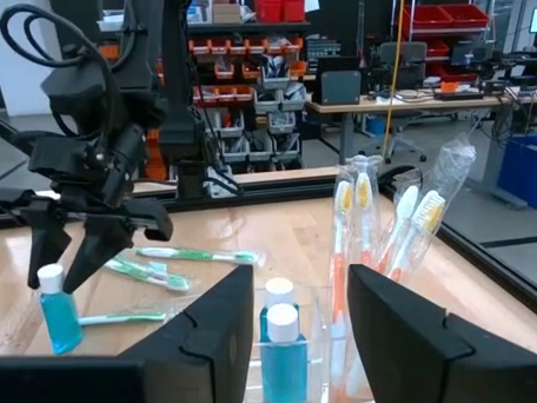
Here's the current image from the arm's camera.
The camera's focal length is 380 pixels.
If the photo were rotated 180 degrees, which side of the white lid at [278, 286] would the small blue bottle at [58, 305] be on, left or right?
right
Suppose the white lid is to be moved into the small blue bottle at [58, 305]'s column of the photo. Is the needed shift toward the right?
no
